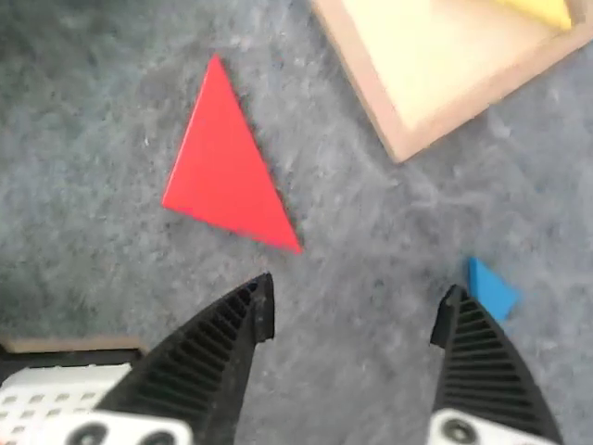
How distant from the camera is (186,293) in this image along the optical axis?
201mm

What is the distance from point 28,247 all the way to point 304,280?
0.126 m

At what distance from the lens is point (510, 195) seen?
220mm

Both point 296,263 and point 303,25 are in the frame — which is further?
point 296,263

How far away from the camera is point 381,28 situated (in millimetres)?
189

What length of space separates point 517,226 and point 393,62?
110mm

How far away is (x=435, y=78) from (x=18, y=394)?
23.6cm

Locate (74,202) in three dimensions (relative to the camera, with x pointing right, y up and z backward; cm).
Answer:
(-10.1, 0.9, -18.4)

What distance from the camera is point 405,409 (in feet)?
0.775

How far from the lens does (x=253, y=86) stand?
187 millimetres

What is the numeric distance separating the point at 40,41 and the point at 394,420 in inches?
9.93

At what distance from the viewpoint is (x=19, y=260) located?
0.609 ft

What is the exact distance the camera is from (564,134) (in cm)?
21.7

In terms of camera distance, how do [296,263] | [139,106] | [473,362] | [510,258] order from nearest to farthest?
1. [473,362]
2. [139,106]
3. [296,263]
4. [510,258]

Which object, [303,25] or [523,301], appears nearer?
[303,25]

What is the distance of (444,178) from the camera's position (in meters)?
0.211

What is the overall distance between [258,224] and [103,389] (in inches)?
3.98

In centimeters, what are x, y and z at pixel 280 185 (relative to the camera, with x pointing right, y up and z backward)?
(-1.2, 1.8, -19.8)

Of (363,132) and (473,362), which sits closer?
(473,362)

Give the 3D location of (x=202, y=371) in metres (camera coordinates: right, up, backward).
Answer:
(-0.022, -0.031, -0.089)

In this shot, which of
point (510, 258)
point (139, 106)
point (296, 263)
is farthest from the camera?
point (510, 258)

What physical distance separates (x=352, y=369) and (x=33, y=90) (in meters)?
0.199

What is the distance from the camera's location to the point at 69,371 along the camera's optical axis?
193 mm
